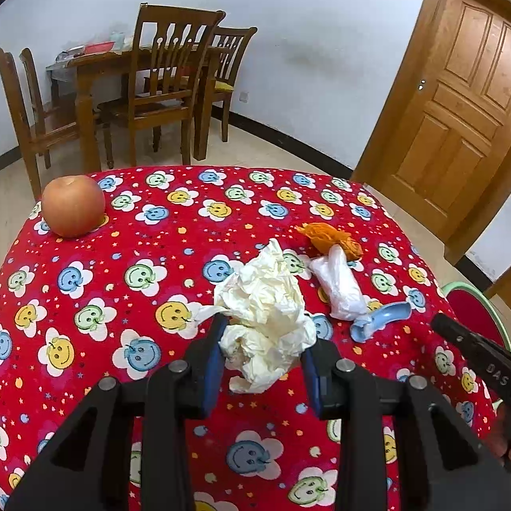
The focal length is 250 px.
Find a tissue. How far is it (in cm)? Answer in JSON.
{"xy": [264, 339], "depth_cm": 9.4}
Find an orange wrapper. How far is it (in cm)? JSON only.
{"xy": [322, 233], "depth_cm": 22.7}
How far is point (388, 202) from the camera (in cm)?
164.9
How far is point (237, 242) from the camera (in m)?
0.249
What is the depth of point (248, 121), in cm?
186.1
